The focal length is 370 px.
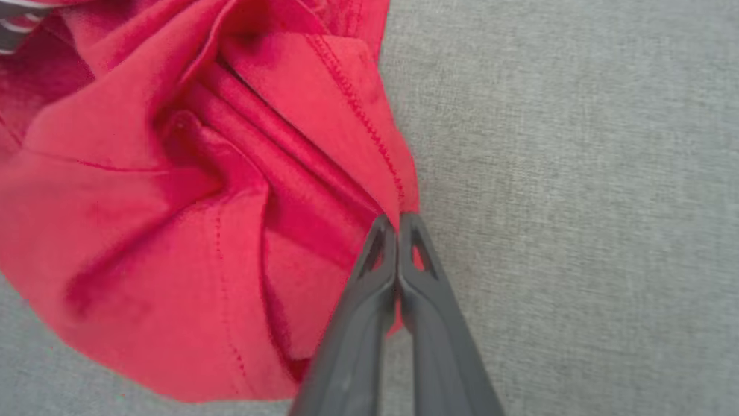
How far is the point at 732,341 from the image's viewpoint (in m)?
0.104

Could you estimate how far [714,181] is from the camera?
114 millimetres

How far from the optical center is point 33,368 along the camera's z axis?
146 millimetres

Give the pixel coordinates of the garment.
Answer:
(156,215)

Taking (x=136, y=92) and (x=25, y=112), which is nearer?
(x=136, y=92)

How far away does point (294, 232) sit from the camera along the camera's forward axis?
0.124 metres

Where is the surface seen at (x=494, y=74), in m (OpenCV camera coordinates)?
(0.049, -0.053, 0.137)

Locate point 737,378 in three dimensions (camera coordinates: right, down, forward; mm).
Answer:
(115, 54, 102)

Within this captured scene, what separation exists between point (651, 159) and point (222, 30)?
16.5 cm

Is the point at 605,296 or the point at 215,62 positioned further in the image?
the point at 215,62

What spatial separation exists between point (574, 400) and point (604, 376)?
0.040ft

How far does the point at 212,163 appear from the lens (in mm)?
139

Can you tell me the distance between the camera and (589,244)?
0.383 ft

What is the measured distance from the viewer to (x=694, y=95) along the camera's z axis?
12.2 centimetres

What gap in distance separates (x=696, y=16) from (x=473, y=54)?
3.80 inches

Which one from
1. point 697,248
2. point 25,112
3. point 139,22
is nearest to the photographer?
point 697,248

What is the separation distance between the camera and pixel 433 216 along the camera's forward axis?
0.128 m

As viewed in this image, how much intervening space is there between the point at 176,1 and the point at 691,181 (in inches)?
7.77
